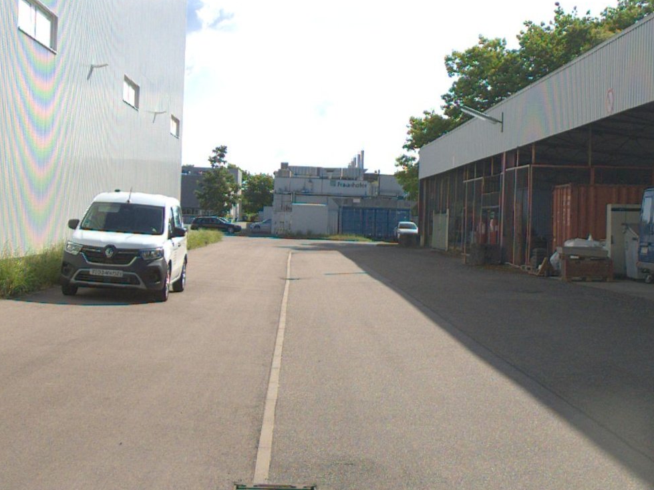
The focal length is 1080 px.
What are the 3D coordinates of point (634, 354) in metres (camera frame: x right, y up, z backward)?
(3.56, -1.21, -12.48)

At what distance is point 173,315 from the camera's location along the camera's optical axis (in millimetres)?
16377

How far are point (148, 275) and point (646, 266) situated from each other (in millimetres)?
13112

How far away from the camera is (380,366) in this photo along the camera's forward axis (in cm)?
1173

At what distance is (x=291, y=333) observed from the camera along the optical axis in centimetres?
1498

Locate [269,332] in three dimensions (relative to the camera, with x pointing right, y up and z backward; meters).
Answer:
(-0.79, -1.15, -14.96)

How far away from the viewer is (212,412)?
8.87m

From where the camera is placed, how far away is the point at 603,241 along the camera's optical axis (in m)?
30.9

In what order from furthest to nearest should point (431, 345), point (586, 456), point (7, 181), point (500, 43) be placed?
point (500, 43) → point (7, 181) → point (431, 345) → point (586, 456)

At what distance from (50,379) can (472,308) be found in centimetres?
1022

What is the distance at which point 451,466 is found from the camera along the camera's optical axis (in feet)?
22.9

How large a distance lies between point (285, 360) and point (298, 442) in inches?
176

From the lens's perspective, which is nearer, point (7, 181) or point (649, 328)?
point (649, 328)

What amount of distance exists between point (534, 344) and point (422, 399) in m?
4.39

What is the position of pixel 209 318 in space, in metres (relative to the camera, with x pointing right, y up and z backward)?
(-1.77, -1.06, -16.29)

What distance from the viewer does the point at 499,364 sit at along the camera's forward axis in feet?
37.7

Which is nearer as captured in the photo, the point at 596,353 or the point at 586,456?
the point at 586,456

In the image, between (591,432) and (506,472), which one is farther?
(591,432)

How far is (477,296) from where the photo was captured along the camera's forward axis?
22.0 m

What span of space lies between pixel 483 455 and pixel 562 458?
1.70ft

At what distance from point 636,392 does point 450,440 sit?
276cm

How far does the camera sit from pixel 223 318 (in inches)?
647

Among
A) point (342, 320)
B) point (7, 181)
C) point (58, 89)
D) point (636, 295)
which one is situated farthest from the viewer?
point (58, 89)
